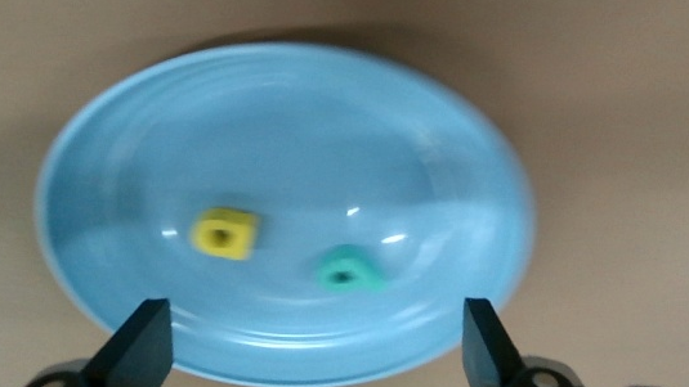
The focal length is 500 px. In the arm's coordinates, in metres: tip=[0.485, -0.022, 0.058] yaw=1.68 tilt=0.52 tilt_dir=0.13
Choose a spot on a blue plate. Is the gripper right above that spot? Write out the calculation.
Blue plate: at (379, 198)
Spot straight below the gripper: (323, 185)
Offset right in the image ~ 0.024 m
Offset up in the image ~ -0.009 m
Image right, in the arm's axes = (cos(yaw), sin(yaw)) = (cos(1.68), sin(1.68)) = (-0.109, 0.994)
Image up, in the arm's axes = (-sin(yaw), cos(yaw)) = (-0.994, -0.109)
Move = offset right * image right + offset up * image up = 0.024 * (-0.109, 0.994) + (-0.009) * (-0.994, -0.109) = (0.006, 0.025) m
Goal = tip + move = (0.485, -0.022) + (0.006, 0.025) = (0.491, 0.003) m
Length of the move = sqrt(0.006**2 + 0.025**2) = 0.026 m
Lined up (within 0.02 m)? 0.026 >= 0.02, so no
